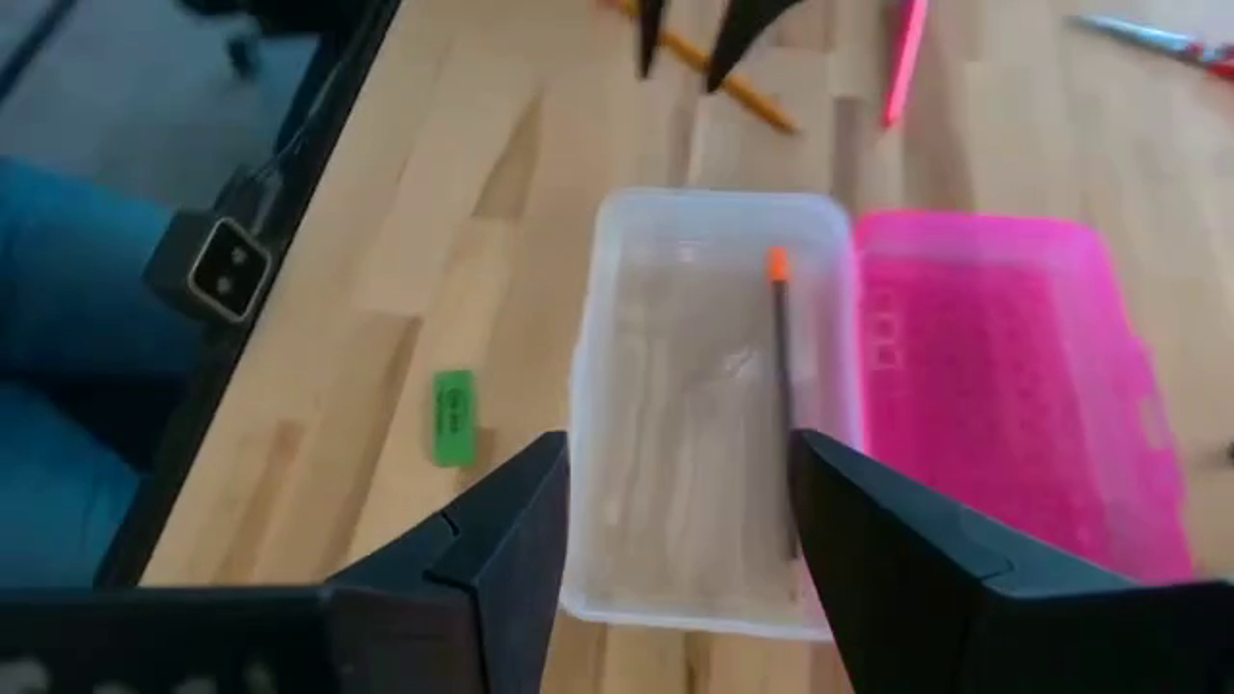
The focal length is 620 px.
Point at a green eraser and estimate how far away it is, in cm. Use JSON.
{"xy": [452, 382], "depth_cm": 33.3}
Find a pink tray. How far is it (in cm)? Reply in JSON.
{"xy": [1017, 415], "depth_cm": 31.8}
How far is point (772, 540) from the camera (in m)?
0.294
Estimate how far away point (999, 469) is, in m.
0.307
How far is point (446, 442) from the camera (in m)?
0.319
